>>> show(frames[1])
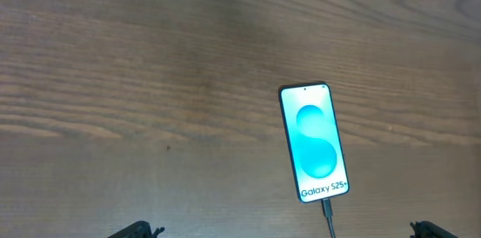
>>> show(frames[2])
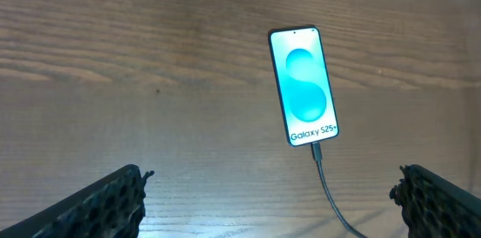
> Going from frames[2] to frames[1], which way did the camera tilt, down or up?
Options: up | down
up
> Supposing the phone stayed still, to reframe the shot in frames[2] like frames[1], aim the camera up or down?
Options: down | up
up
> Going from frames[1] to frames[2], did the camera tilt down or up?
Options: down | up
down
